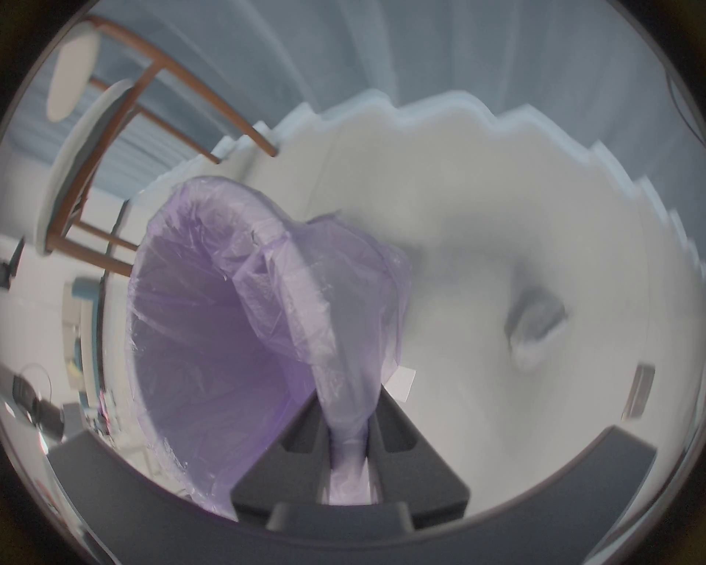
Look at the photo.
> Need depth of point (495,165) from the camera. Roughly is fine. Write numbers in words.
twenty-six centimetres
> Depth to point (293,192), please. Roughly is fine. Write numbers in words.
thirty-eight centimetres
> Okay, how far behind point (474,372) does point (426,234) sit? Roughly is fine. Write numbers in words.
six centimetres
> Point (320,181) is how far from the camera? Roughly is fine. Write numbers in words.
thirty-six centimetres
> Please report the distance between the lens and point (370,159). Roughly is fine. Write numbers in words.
thirty-four centimetres
